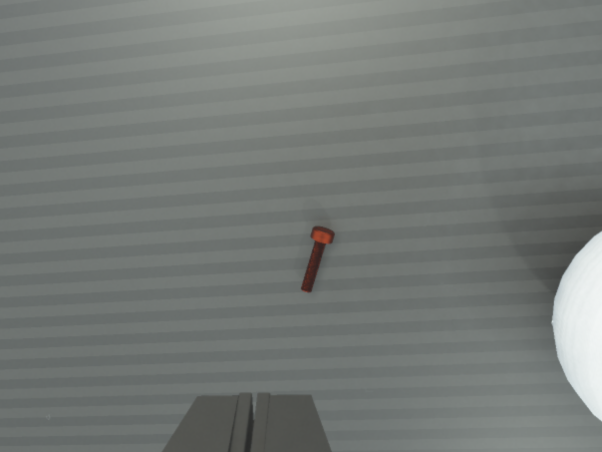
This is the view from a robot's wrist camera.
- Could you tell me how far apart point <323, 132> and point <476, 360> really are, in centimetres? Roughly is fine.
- I'd say 9 cm.
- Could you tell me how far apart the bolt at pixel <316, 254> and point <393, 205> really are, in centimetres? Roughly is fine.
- I'd say 3 cm.
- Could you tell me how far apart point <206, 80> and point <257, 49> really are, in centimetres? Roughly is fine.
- I'd say 2 cm.
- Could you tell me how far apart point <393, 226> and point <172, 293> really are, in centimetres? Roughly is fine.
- I'd say 8 cm.
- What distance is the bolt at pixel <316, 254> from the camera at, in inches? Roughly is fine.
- That's 7 in.
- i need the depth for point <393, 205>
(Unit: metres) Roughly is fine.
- It's about 0.18 m away.
